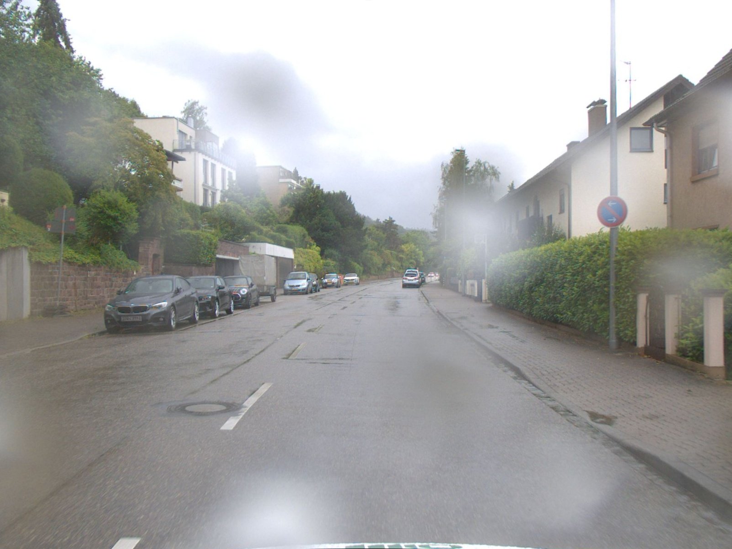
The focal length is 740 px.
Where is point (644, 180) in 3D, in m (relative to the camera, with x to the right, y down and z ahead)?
(14.72, -4.72, 39.00)

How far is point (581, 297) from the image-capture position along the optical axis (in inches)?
655

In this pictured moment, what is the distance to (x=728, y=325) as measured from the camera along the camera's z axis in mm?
10574

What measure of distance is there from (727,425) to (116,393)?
283 inches

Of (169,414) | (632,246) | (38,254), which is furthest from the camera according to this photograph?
(38,254)

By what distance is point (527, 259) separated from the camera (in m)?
23.0

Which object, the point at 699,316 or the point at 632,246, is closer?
the point at 699,316

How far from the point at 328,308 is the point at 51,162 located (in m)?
16.4

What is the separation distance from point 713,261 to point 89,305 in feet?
72.2

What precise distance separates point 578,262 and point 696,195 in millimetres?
7399

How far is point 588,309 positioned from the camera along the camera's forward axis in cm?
1629

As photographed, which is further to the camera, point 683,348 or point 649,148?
point 649,148

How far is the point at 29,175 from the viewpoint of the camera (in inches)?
1139

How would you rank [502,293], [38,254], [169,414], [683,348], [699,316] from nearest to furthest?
[169,414] < [699,316] < [683,348] < [38,254] < [502,293]

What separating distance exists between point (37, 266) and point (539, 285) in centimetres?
1562

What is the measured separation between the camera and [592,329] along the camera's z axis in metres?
16.8

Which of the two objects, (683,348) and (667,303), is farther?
(667,303)

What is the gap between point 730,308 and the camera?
35.9 ft

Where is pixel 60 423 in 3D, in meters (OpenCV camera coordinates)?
(-3.23, 1.50, 7.81)

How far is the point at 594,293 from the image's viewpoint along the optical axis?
1592 centimetres

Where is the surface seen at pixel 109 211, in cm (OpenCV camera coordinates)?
(-995, -235, 2866)

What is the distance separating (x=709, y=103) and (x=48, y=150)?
29.6 m

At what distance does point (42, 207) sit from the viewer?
2851 centimetres
